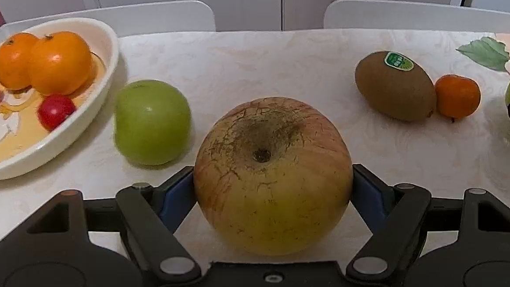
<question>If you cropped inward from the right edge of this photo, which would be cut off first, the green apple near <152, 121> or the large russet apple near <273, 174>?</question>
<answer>the large russet apple</answer>
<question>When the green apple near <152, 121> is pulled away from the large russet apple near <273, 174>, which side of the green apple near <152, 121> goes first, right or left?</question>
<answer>left</answer>
